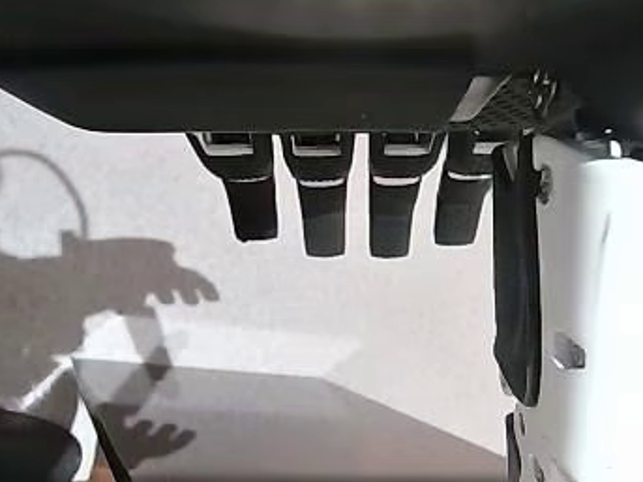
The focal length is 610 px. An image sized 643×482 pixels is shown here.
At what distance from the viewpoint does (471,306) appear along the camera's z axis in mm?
789

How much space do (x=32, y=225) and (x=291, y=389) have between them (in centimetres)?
30.2

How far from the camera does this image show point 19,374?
0.556m

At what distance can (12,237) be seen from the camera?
0.567m

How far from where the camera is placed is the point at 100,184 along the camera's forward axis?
60.2 cm

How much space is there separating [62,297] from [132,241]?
0.268ft

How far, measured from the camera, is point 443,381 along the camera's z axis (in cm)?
75.9

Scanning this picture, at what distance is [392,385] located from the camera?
2.378 ft

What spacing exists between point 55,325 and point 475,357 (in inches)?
19.70

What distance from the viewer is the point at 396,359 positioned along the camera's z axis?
73.1 centimetres

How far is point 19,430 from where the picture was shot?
540mm

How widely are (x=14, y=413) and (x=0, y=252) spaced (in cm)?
14.4

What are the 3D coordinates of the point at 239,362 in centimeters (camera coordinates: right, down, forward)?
(-8.8, 13.0, 64.4)

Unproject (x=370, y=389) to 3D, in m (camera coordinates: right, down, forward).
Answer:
(0.057, 0.177, 0.711)

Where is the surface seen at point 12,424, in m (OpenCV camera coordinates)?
(-0.270, 0.162, 0.539)

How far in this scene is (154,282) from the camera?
24.22 inches
